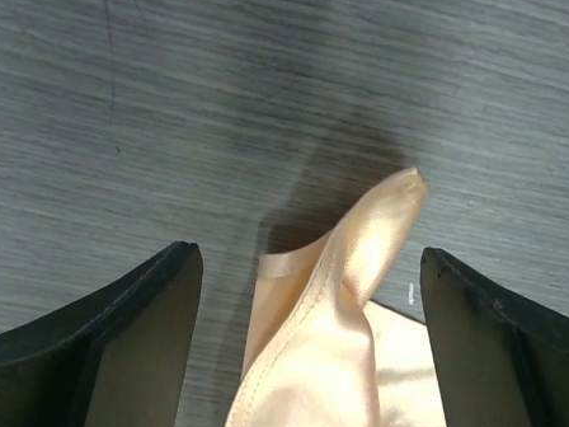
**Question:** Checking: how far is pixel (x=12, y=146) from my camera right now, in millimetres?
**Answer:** 172 millimetres

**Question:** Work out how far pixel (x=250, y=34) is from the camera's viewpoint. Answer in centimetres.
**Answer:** 15.3 centimetres

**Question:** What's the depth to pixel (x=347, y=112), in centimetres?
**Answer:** 16.5 centimetres

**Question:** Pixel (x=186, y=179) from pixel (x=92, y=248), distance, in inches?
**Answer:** 1.9 inches

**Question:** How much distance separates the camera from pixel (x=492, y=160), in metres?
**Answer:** 0.173 metres

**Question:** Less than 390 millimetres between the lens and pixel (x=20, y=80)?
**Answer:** Yes

